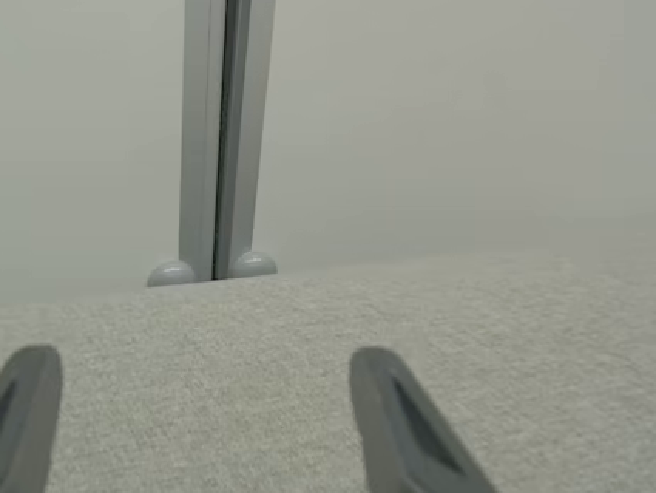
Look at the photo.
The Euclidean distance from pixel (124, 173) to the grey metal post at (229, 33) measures 0.129 m.
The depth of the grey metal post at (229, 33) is 0.568 m.
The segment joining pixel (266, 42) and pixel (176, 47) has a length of 0.068 m.
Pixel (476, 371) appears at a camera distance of 0.238 m.
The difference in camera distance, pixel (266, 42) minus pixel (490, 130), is -0.121 m.
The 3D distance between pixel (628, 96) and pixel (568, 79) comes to 0.075 m.
